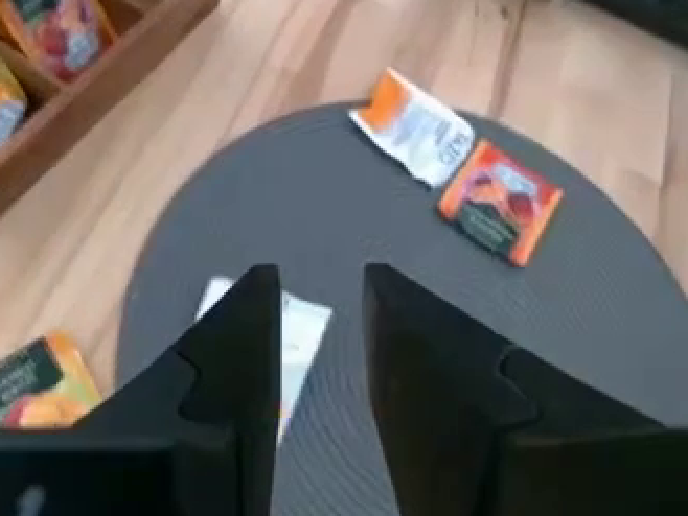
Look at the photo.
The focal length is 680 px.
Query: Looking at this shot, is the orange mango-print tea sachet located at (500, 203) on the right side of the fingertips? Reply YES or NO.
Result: YES
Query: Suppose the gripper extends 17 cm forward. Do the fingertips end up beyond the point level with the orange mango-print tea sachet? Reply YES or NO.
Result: NO
